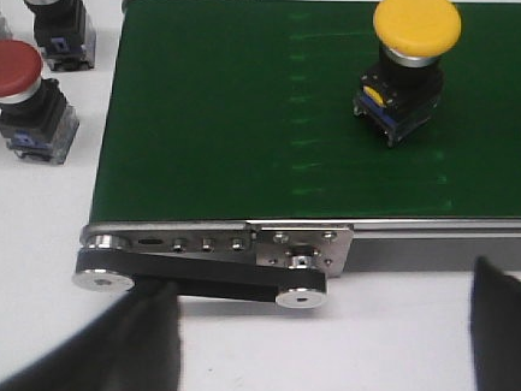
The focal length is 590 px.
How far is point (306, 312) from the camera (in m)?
0.339
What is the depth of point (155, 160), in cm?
30.3
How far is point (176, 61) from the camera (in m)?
0.336
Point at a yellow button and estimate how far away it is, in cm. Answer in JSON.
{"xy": [415, 19], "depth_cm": 26.4}
